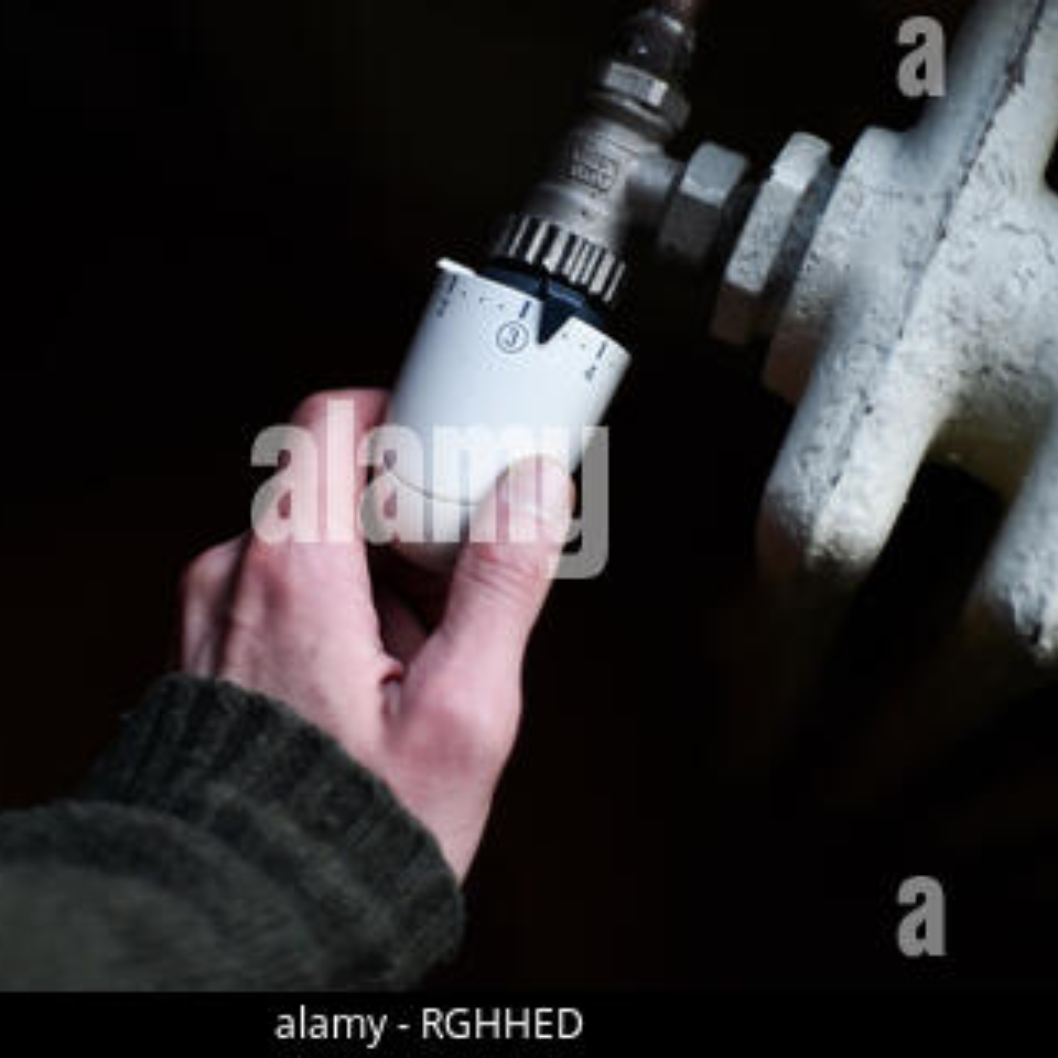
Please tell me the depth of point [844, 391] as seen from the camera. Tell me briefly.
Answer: Close to 17.6 inches.
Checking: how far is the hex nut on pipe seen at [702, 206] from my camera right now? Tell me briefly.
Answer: Estimated at 18.3 inches.
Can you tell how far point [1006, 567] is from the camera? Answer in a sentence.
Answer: The depth is 17.6 inches.
